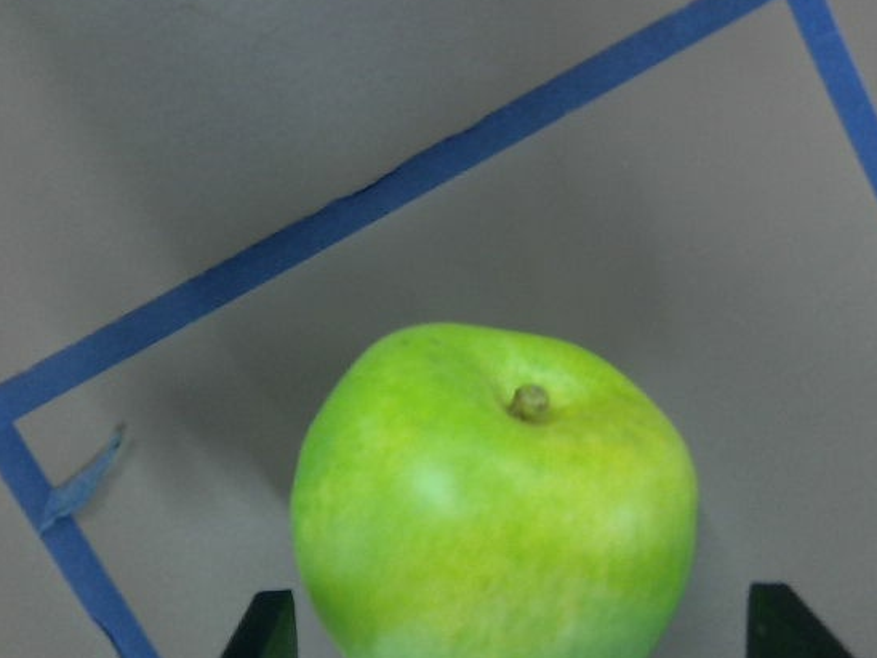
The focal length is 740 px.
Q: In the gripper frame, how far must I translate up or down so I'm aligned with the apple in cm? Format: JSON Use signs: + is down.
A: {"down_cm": -2.9}
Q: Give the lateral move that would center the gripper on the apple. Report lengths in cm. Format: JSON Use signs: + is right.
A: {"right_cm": -0.5}
